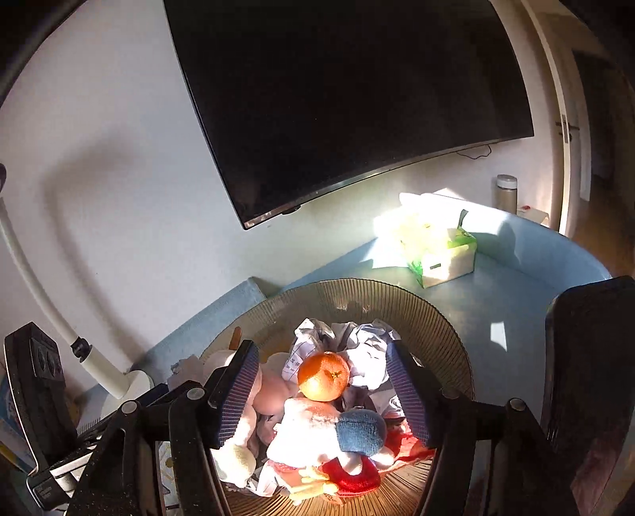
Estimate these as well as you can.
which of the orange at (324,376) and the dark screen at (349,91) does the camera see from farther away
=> The dark screen.
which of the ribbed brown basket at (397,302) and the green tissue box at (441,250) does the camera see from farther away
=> The green tissue box.
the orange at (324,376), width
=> Around 4.0 cm.
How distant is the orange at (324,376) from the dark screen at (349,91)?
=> Around 32.9 cm.
